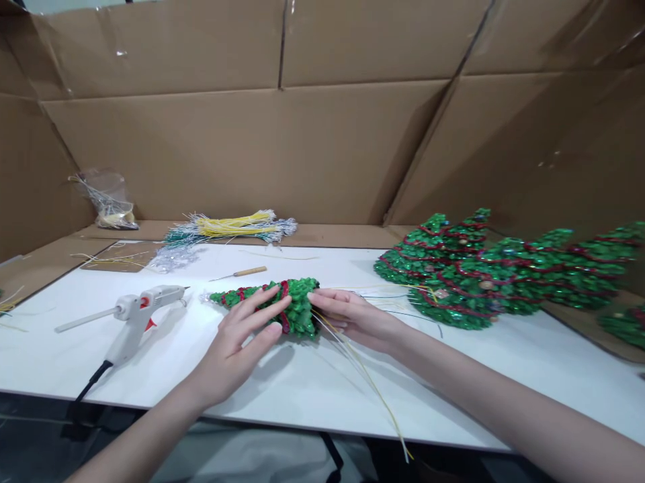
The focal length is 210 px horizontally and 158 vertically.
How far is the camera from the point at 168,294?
0.794 feet

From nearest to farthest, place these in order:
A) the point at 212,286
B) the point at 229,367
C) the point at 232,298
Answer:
the point at 229,367 → the point at 232,298 → the point at 212,286

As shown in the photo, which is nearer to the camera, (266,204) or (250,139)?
(250,139)

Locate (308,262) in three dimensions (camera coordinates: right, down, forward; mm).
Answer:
(-33, 63, 494)

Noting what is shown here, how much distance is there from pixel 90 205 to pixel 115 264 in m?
0.39

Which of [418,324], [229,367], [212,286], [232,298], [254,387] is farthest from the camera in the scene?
[418,324]

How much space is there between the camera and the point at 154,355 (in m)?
0.21

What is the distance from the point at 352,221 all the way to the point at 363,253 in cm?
19.2

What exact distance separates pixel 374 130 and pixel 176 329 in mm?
695

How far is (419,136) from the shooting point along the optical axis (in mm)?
626

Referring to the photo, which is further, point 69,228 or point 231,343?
point 69,228

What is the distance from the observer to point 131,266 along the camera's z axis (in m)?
0.34

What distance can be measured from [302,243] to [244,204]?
0.24 metres

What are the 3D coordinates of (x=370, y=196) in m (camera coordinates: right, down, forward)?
(0.125, -0.171, 0.699)

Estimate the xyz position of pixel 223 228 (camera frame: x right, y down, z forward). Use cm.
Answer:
(-24.3, -4.5, 49.3)

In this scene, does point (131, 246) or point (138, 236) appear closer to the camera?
point (131, 246)

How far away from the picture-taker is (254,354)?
18.8cm

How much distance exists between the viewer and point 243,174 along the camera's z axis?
0.56 metres

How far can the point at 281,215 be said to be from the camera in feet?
2.15

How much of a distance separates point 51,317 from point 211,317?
0.25m

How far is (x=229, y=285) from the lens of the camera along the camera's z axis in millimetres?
352

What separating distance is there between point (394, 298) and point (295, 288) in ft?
0.70

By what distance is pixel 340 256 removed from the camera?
21.41 inches
